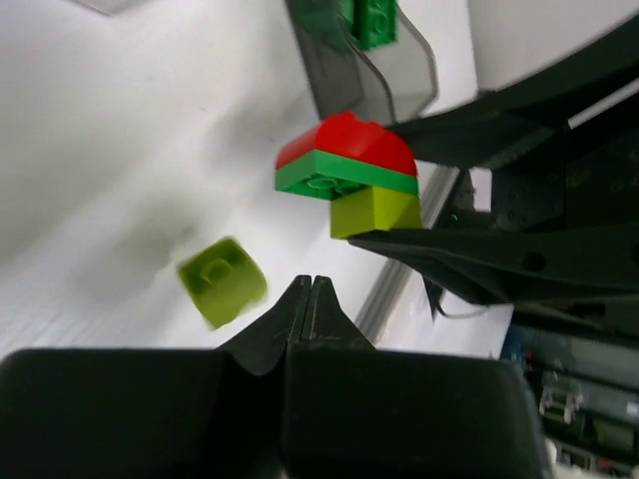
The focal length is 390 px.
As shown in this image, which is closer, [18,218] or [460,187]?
[18,218]

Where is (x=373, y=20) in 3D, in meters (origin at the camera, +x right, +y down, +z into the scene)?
(0.038, -0.157, 0.274)

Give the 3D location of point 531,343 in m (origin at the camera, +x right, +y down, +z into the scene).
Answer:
(2.324, 1.104, 4.262)

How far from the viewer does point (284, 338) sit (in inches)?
3.45

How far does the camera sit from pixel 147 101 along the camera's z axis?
0.189 metres

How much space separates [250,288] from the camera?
0.186m

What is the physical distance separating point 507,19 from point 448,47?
0.522 ft

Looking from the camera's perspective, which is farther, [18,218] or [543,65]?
[543,65]

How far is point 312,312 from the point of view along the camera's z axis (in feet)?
0.343

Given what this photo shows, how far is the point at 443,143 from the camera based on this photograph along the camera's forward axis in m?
0.193

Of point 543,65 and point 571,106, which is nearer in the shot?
point 571,106

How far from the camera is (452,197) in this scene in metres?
0.523

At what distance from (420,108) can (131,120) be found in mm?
203

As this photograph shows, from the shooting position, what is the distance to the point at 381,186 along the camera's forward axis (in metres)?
0.175

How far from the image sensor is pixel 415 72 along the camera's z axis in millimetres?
304

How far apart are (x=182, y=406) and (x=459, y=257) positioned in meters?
0.148

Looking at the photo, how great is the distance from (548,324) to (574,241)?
4.629 metres
